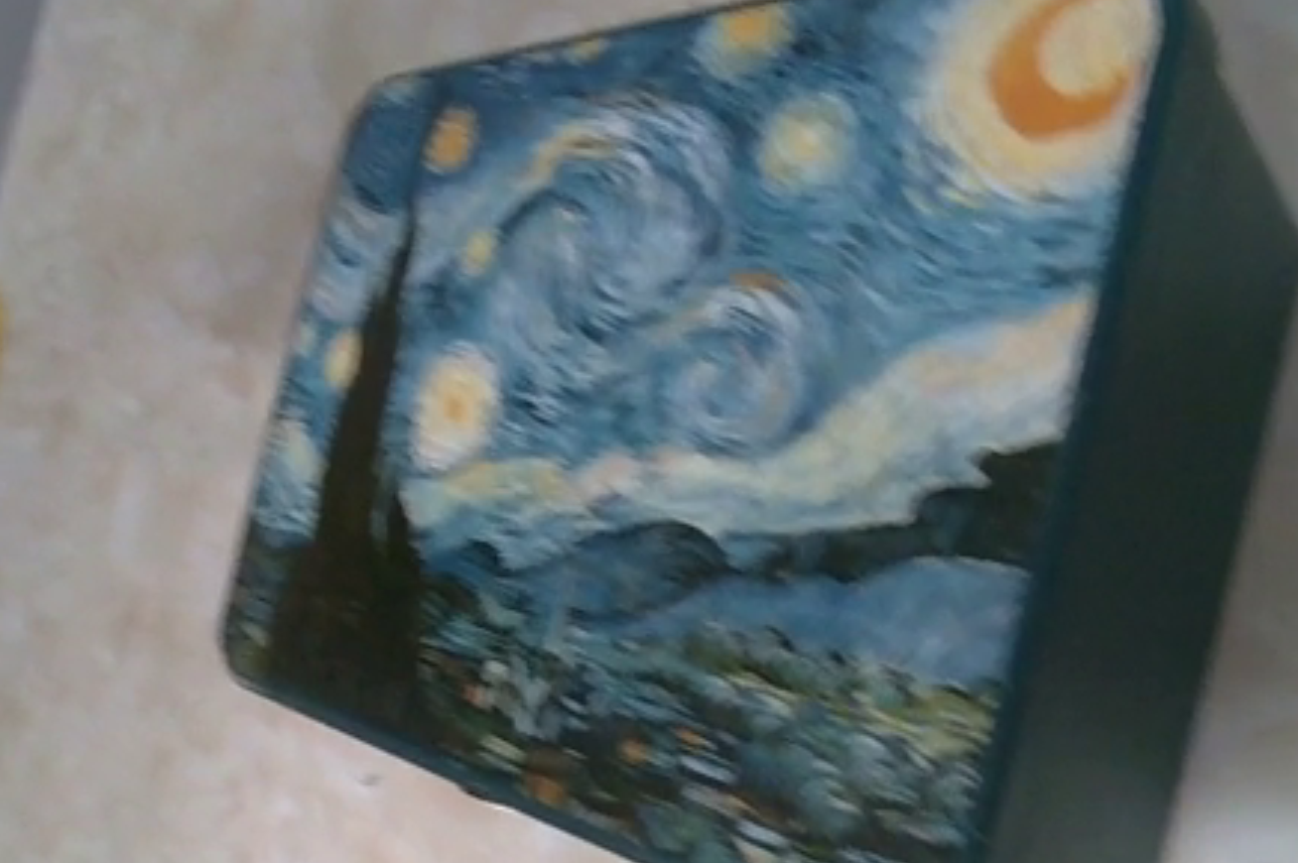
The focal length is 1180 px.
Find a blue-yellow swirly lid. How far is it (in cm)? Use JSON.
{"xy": [718, 412], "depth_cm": 16.6}
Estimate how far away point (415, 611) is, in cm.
20.3
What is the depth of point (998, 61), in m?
0.146
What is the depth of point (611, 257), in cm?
18.6
